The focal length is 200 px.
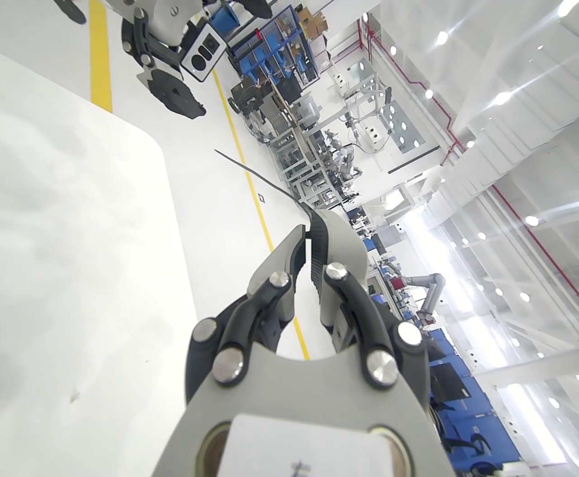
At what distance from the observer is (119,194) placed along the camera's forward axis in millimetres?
392

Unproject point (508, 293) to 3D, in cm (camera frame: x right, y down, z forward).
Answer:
(642.8, 225.2, 643.5)

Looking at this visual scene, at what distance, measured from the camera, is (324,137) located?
5.112 m

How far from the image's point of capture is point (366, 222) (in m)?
7.509

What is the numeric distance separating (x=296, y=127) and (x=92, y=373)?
4423 mm

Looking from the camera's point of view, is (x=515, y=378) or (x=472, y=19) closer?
(x=472, y=19)

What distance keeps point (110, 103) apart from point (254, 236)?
1.428 m

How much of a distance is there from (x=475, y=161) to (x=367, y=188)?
122.76 inches

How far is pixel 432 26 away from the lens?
4.604 m

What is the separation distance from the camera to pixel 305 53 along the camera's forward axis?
4.873 m

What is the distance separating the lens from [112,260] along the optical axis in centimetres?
33.5

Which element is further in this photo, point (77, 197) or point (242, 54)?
point (242, 54)

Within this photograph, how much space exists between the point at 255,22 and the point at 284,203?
4.356 metres

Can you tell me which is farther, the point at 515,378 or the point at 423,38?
the point at 515,378

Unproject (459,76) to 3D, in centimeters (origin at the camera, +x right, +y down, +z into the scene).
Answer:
(349.8, -337.9, 463.4)

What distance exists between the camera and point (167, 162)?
1.483 meters

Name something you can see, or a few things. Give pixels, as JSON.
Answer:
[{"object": "thin black zip tie", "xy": [258, 174]}]

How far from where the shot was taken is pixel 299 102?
401.0 cm
